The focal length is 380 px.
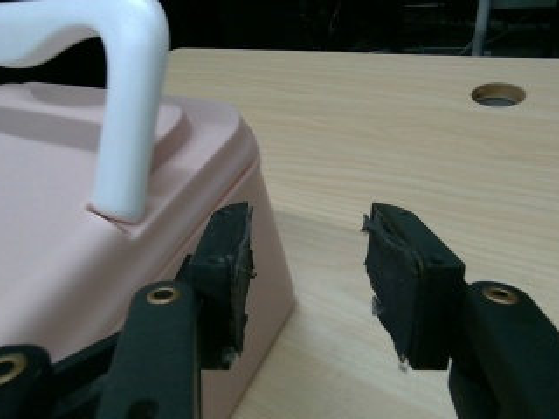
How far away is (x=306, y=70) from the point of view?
20.30 inches

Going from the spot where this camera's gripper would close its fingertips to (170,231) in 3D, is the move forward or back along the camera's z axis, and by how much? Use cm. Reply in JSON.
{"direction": "forward", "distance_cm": 2.7}

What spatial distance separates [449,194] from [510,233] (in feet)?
0.18

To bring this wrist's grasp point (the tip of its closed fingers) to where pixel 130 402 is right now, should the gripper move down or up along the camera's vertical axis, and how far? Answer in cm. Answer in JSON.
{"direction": "down", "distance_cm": 1.8}

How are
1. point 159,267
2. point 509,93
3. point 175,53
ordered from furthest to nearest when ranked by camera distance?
point 175,53 > point 509,93 > point 159,267

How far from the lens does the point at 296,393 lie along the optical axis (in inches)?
8.66

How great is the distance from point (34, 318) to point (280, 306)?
0.15 meters

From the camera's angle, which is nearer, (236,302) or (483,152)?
(236,302)

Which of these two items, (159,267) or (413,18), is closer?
(159,267)

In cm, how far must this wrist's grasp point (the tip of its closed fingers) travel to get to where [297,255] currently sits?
18.3

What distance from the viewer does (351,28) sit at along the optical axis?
6.506 ft

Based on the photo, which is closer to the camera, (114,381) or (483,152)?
(114,381)

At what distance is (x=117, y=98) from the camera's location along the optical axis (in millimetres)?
122

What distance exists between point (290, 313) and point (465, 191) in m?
0.17

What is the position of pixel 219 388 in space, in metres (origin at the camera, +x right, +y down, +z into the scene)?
(-0.032, 0.095, 0.201)

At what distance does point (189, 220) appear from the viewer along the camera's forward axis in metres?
0.15

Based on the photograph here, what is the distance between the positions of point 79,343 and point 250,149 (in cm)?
10.2

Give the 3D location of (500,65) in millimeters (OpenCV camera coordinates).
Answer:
(250, -163, 428)

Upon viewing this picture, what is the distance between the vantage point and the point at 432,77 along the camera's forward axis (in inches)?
17.28

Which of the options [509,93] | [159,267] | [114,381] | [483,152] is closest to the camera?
[114,381]

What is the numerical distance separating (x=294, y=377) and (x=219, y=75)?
0.46 metres

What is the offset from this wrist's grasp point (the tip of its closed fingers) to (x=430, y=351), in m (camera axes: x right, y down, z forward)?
(0.022, 0.022, -0.037)

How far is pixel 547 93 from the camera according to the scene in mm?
373

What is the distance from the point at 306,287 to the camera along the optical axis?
0.27 m

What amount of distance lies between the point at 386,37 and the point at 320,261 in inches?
64.48

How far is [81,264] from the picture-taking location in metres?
0.12

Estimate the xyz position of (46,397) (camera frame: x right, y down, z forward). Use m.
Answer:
(-0.035, 0.028, 0.057)
